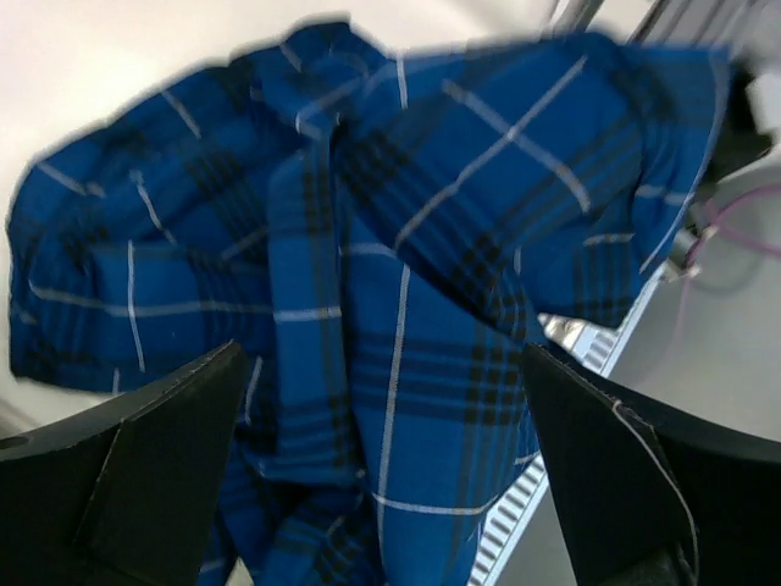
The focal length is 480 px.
<question>Tell me the along-axis distance from the gripper's tips to the blue checked shirt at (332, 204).</question>
<answer>12.6 cm</answer>
<question>Tell me the sideways offset of the blue checked shirt relative to the end effector.</question>
<answer>Left by 3.2 cm</answer>
